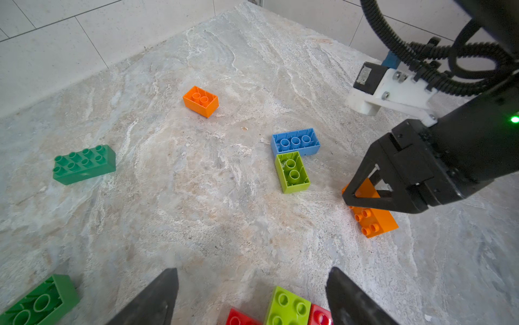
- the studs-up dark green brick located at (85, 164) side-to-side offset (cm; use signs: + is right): -21.2
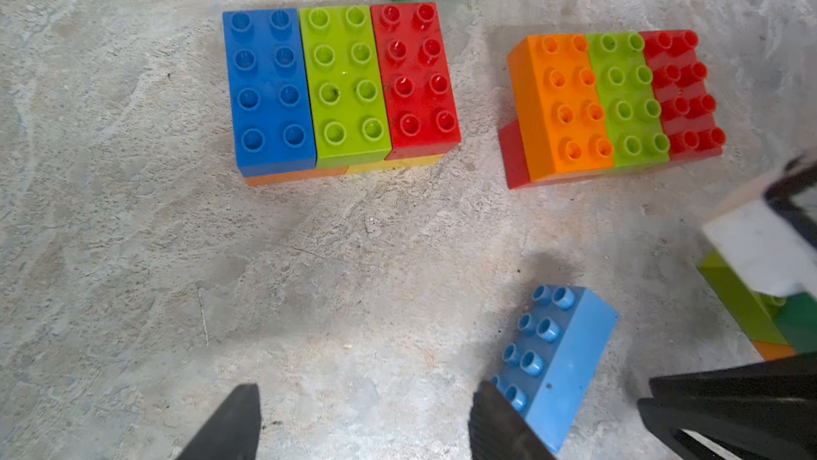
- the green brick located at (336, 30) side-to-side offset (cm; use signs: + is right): -1.3
